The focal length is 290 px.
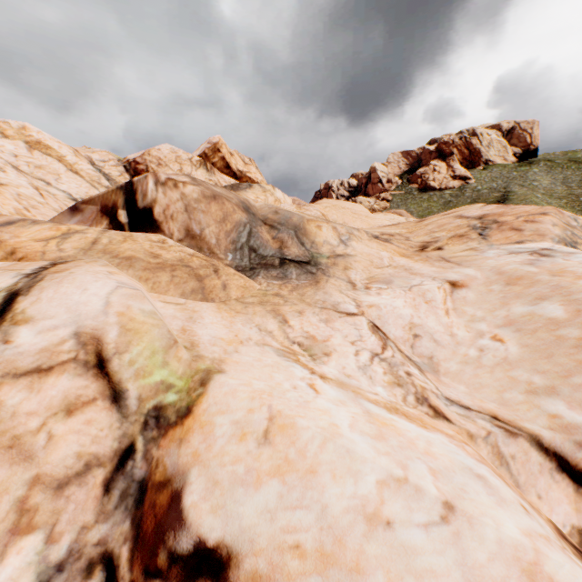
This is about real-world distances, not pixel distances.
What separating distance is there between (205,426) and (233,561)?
5.32ft

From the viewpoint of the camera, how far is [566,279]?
802cm

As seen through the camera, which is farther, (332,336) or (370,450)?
(332,336)

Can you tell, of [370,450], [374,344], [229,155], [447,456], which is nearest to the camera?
[370,450]

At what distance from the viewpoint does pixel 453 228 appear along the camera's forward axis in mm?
14312

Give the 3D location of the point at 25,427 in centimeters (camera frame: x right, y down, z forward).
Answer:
(-340, 176, 373)

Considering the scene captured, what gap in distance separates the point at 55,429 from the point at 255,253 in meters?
7.90

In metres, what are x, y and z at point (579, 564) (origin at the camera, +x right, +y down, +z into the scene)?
(2.84, 2.69, 2.87)

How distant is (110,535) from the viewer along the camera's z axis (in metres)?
3.69

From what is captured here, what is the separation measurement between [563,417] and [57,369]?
28.0 feet

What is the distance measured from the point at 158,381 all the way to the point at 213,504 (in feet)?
6.77

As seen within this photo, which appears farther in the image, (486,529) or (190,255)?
(190,255)

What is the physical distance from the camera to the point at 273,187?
57.3 feet

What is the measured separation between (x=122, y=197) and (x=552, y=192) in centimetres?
7652

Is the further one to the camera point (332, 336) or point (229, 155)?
point (229, 155)

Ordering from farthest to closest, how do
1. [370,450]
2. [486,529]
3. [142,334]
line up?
1. [142,334]
2. [370,450]
3. [486,529]

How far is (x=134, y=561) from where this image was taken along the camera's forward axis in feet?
11.2

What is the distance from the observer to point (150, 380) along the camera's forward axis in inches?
186

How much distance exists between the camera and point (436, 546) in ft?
9.30

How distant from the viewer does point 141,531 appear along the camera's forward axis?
363cm

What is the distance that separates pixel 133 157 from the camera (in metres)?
22.2

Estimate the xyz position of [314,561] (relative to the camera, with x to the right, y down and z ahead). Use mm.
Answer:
(237, 2764, 2973)

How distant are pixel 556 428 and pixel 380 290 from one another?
17.1 ft
